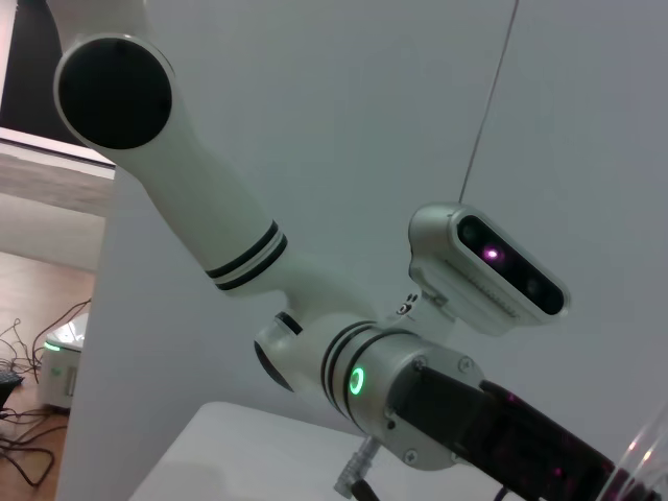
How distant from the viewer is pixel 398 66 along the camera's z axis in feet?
2.22

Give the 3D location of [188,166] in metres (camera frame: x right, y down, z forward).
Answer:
(-0.089, -0.050, 0.369)

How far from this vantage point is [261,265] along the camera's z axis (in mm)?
406

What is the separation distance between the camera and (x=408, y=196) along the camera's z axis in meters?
0.70

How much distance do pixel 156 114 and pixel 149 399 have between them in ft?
1.62

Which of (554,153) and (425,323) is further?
(554,153)

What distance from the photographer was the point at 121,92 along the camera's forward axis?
34.2 cm

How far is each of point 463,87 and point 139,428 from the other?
544mm

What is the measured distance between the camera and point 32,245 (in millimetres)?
4080

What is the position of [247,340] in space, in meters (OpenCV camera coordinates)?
(-0.109, 0.103, 0.737)

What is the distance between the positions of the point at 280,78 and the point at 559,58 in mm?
295

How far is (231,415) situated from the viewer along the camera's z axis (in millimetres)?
713

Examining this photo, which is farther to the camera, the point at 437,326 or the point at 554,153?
the point at 554,153

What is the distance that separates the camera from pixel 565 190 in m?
0.69

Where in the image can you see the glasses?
[649,454]

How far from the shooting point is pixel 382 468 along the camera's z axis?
27.18 inches

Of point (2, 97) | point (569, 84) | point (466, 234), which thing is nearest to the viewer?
point (466, 234)

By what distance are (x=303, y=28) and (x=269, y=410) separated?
0.43 m
